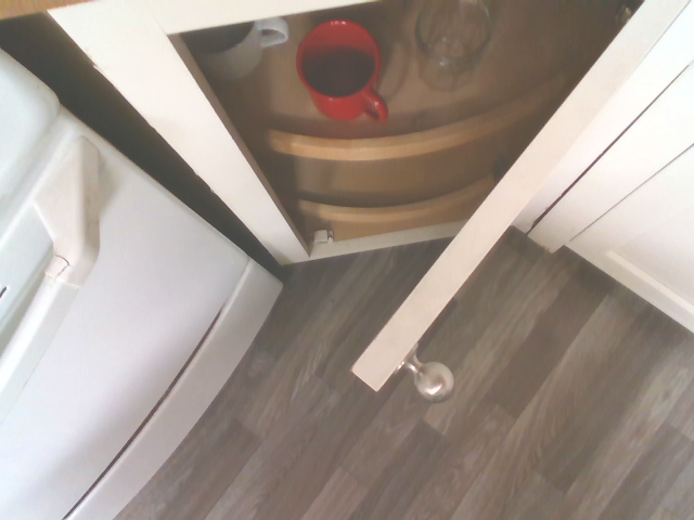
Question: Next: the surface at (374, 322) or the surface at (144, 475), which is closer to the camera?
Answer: surface at (144, 475)

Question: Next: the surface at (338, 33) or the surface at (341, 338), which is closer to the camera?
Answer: surface at (338, 33)

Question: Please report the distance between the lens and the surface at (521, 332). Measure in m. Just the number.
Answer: 1.19

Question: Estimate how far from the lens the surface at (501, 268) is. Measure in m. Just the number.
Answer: 1.22

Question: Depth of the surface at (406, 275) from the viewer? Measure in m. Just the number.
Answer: 1.22

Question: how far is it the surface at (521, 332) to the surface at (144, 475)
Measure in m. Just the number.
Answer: 0.67

